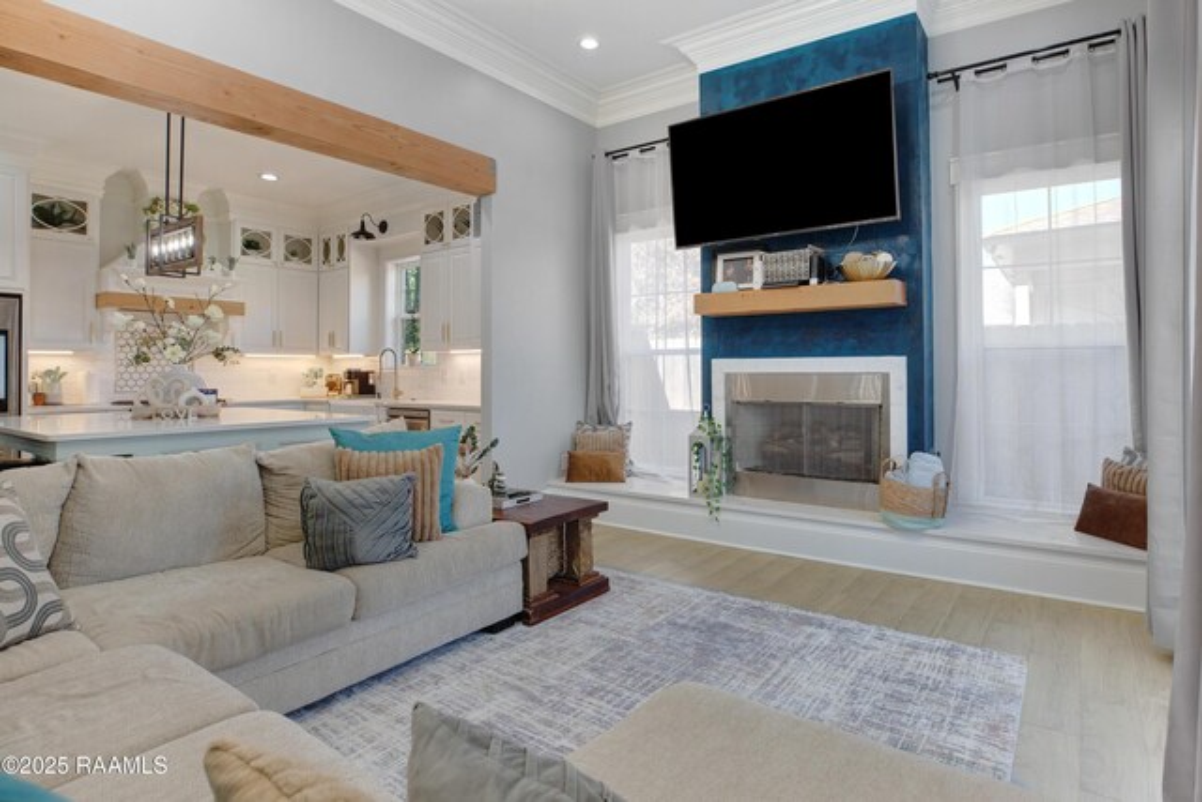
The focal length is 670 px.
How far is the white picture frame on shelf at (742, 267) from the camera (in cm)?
443.8
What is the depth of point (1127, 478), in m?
3.340
